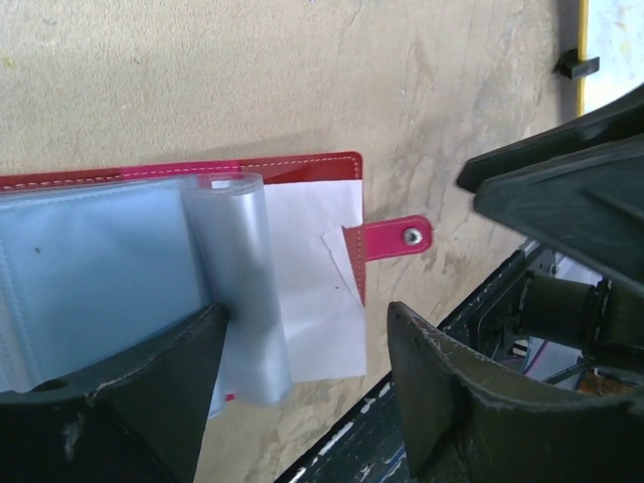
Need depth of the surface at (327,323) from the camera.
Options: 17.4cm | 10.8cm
17.4cm
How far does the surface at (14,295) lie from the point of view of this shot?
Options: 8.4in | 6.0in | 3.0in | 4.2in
4.2in
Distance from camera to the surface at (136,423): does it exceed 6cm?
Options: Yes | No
Yes
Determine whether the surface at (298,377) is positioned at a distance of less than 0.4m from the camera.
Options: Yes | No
Yes
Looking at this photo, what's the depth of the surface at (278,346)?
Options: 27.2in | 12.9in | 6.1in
6.1in
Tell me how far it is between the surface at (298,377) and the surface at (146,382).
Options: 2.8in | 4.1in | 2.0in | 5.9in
4.1in
